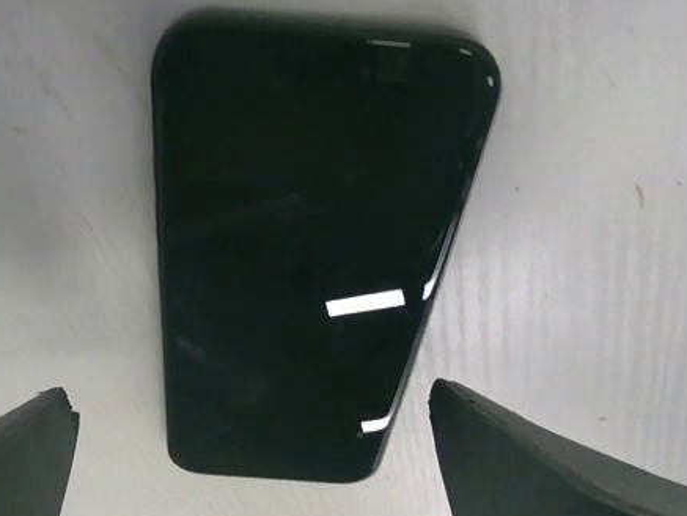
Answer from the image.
Relative to the gripper, the phone located at (x=321, y=140) is on the right.
Ignoring sideways offset, the phone located at (x=321, y=140) is ahead of the fingertips along the tool axis by 3.4 cm.
